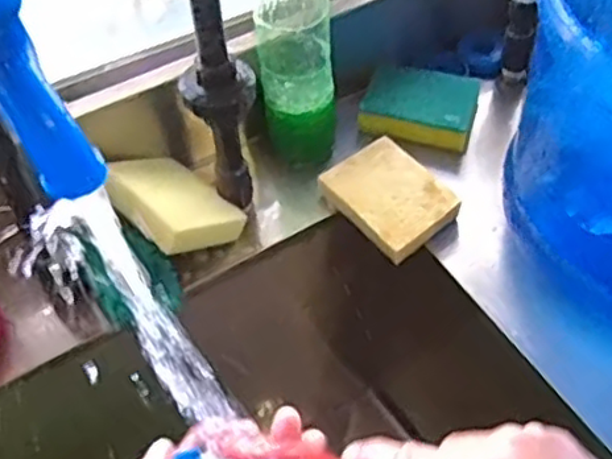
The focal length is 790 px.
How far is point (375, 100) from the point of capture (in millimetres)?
718

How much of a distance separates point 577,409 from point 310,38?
1.123 ft

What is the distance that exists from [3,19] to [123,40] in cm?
54.9

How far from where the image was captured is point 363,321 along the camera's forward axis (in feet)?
2.751

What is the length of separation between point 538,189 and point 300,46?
0.214 m

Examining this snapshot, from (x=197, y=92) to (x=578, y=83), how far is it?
0.860 ft

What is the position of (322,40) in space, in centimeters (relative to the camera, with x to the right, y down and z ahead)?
(1.5, -15.4, 63.4)

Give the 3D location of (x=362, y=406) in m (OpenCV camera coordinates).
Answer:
(0.070, 0.210, 0.944)

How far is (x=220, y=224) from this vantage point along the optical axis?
626 mm

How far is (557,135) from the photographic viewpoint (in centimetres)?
50.7

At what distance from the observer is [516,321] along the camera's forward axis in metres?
0.591

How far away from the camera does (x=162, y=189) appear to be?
2.084 ft

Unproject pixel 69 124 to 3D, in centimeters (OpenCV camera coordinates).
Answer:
(-7.5, -3.4, 26.2)

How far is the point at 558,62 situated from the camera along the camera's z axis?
0.472 m

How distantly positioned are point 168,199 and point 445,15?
0.386m

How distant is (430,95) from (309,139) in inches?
4.91

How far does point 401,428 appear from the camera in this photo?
915 millimetres

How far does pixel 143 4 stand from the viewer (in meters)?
0.757
